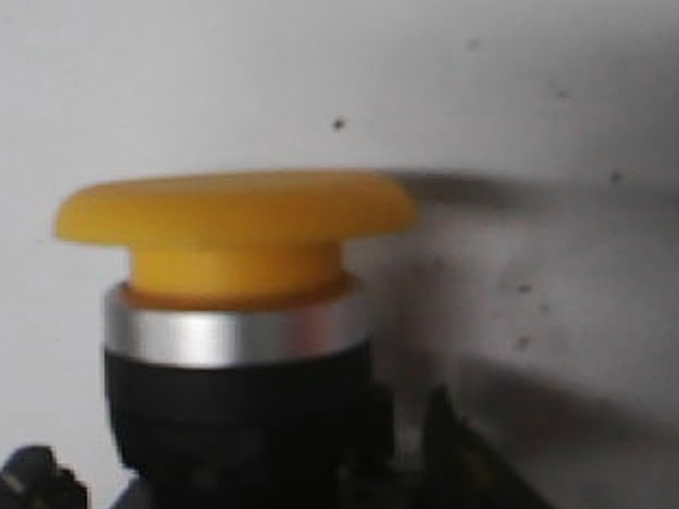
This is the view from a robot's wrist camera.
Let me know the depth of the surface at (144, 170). approximately 15.3 cm
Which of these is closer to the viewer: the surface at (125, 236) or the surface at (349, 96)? the surface at (125, 236)
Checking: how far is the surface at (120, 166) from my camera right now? approximately 15.4 cm
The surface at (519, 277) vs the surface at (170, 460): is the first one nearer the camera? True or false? false
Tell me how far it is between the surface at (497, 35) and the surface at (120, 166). approximately 5.6 cm
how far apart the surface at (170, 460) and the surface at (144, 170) approximately 5.9 cm
